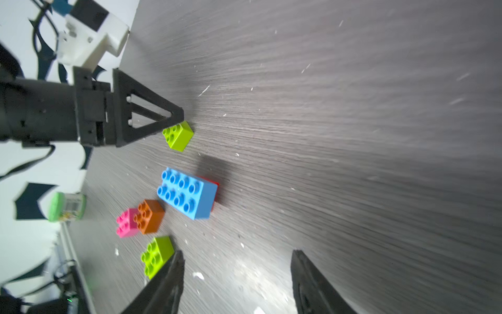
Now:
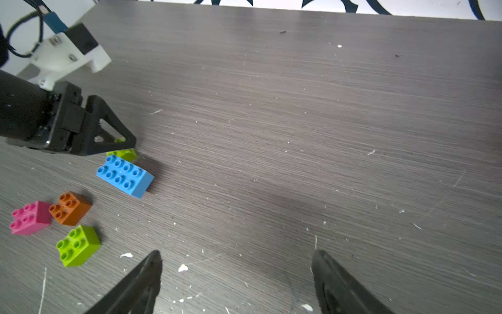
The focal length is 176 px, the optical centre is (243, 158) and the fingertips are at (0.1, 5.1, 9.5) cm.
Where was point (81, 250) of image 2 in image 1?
[157, 266]
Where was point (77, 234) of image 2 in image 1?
[153, 249]
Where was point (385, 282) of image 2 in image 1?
out of view
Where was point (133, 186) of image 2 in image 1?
[194, 207]
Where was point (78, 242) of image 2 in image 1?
[154, 258]
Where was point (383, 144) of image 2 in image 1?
out of view
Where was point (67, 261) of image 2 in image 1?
[149, 275]
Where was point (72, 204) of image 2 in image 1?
[147, 214]
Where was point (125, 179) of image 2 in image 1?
[184, 200]
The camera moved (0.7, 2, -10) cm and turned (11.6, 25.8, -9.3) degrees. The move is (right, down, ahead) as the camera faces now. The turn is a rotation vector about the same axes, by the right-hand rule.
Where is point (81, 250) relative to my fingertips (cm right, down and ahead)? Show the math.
Same point in image 1: (157, 266)
Lens distortion: small
With the camera's turn undone = (157, 266) rotated by (-11.6, -25.8, 9.3) degrees = (-67, 372)
Shift in x = -67 - 81 = -148 px
Pixels from centre = -67 - 243 = -310 px
Depth = (focal length · move right - pixels from centre · move ahead) / shift = (176 · 0.7 - (-310) · (-10)) / (-148) = (123.2 - 3100) / (-148) = -2976.8 / (-148) = 20.1 cm
Right of the camera ≈ -18.6 cm
Down from the camera ≈ 9.9 cm
From the fingertips = (right, down, depth) - fingertips = (-18.6, 9.9, 20.1) - (0.1, 5.1, 9.5) = (-18.7, 4.8, 10.6) cm
Would closing now pinch that exact spot? no
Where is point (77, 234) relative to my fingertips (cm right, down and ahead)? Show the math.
Same point in image 1: (153, 249)
Lens distortion: small
With the camera's turn undone = (153, 249) rotated by (-11.6, -25.8, 9.3) degrees = (-63, 336)
Shift in x = -63 - 77 = -140 px
Pixels from centre = -63 - 243 = -306 px
Depth = (focal length · move right - pixels from centre · move ahead) / shift = (176 · 0.7 - (-306) · (-10)) / (-140) = (123.2 - 3060) / (-140) = -2936.8 / (-140) = 21.0 cm
Right of the camera ≈ -19.9 cm
Down from the camera ≈ 8.6 cm
From the fingertips = (right, down, depth) - fingertips = (-19.9, 8.6, 21.0) - (0.1, 5.1, 9.5) = (-20.0, 3.5, 11.5) cm
Would closing now pinch that exact spot? no
